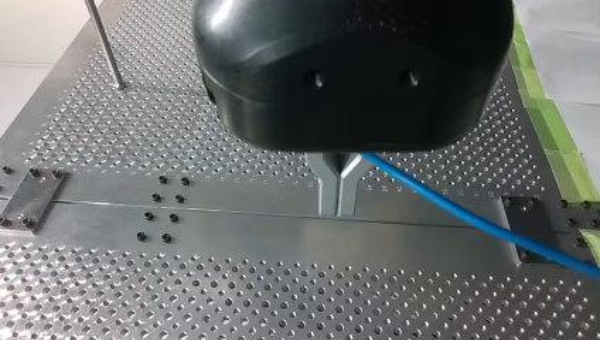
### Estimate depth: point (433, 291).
roughly 48.0 cm

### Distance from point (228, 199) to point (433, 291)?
roughly 27.4 cm

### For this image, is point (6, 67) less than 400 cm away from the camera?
yes

